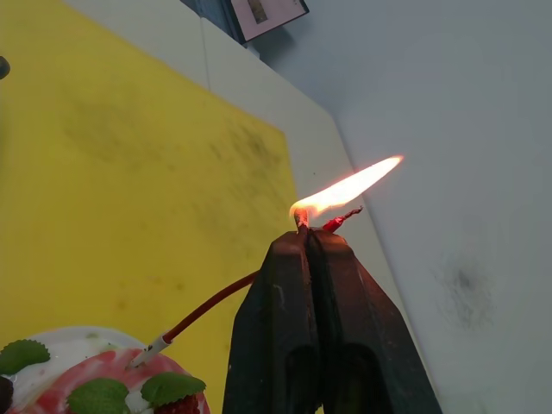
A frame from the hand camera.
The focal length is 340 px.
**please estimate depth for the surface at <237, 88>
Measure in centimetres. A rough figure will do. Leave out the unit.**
53

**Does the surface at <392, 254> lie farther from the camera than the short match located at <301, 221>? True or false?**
True.

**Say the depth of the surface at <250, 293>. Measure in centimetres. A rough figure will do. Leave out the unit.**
7

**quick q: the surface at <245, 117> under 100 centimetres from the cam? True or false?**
True.

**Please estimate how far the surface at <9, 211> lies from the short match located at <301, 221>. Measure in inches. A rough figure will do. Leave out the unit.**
7

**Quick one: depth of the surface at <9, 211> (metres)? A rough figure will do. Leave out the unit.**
0.20

